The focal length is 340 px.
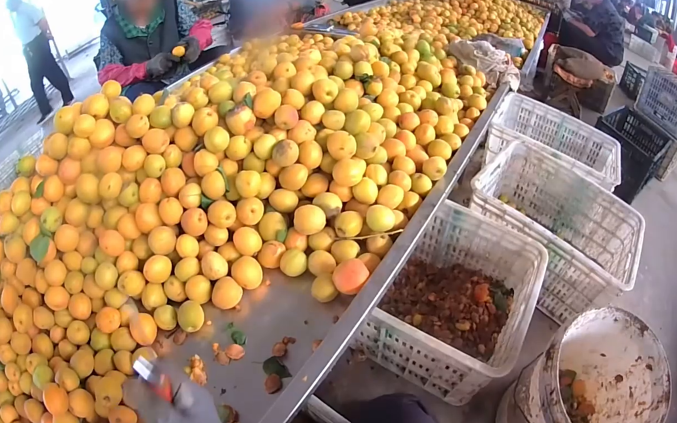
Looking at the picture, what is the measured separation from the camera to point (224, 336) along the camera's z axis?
0.472 metres

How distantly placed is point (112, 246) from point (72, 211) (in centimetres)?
10.6

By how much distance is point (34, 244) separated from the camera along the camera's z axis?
399mm

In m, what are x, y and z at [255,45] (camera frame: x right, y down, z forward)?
(-0.364, -0.750, 1.364)

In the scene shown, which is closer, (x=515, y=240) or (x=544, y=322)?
(x=515, y=240)

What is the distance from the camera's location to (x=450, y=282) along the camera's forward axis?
85.6 centimetres

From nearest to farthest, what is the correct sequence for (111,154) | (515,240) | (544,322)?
(111,154) < (515,240) < (544,322)

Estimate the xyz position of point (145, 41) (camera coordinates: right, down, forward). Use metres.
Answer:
(-0.817, -0.755, 1.166)

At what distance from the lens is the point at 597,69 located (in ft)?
4.854

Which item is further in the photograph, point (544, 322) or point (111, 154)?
point (544, 322)

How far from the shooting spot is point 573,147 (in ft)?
3.975

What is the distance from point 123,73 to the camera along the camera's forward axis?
1.118 metres

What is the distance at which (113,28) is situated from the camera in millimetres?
1079

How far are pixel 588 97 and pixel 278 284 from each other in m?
2.331

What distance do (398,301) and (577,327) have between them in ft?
1.592

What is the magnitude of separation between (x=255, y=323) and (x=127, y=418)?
9.61 inches

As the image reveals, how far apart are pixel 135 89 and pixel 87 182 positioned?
1.083m

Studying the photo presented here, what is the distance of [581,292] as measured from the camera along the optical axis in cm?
73.2

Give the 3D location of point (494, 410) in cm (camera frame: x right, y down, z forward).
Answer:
(39.6, 49.0, 68.6)

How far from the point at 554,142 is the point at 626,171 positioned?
406 mm

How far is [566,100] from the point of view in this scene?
167.6 centimetres

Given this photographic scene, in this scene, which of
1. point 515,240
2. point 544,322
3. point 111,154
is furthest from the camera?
point 544,322
